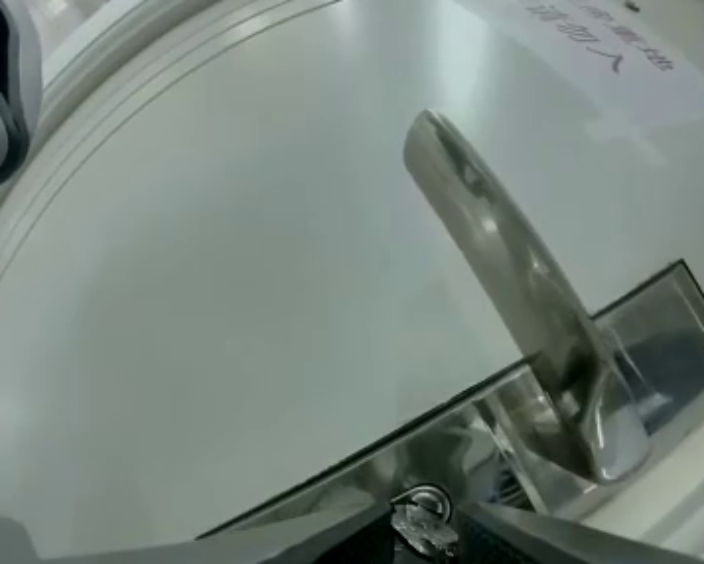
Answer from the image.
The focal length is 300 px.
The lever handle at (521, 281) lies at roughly 0.074 metres from the camera.
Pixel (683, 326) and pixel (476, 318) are 0.120 metres apart.
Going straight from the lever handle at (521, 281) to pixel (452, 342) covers 0.067 metres.
